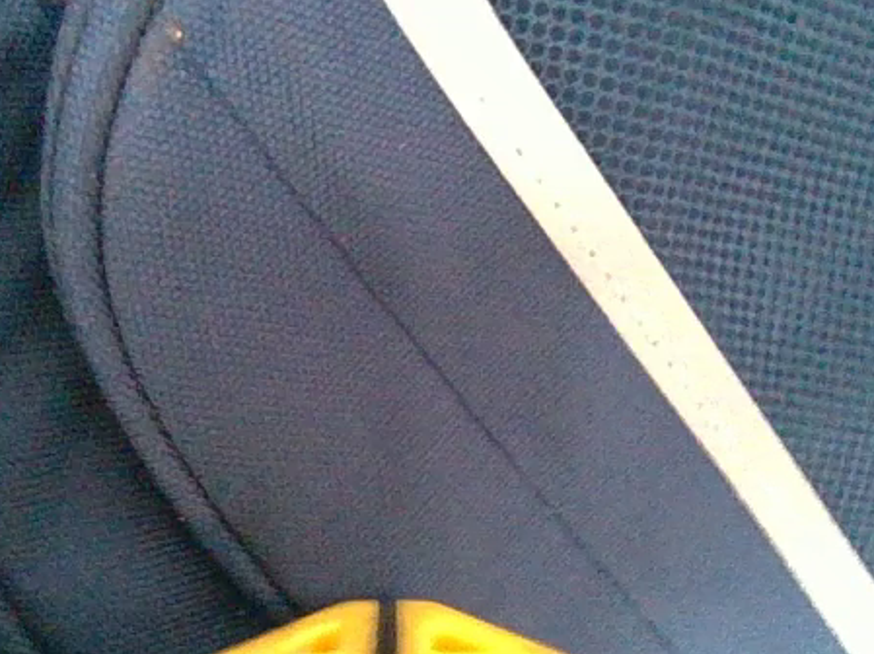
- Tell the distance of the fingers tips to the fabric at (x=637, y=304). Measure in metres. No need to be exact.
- The fingertips are 0.05 m from the fabric at (x=637, y=304).
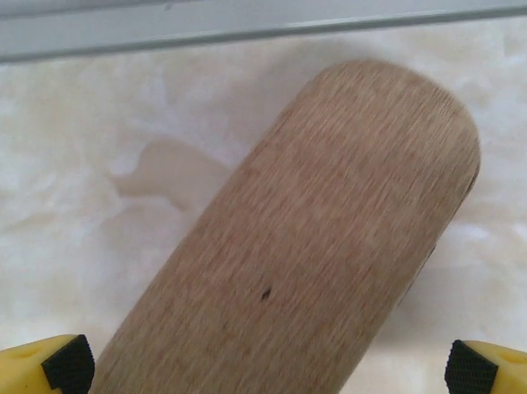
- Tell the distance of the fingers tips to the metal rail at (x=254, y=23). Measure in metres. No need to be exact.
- The fingertips are 0.13 m from the metal rail at (x=254, y=23).
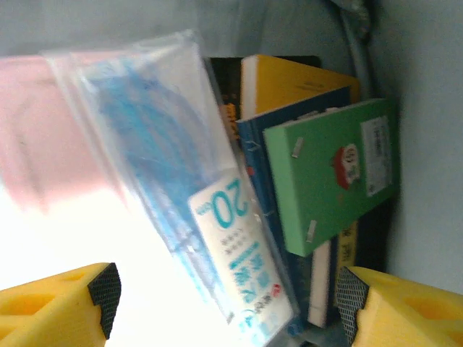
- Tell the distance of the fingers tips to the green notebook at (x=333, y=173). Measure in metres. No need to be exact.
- The fingertips are 0.14 m from the green notebook at (x=333, y=173).
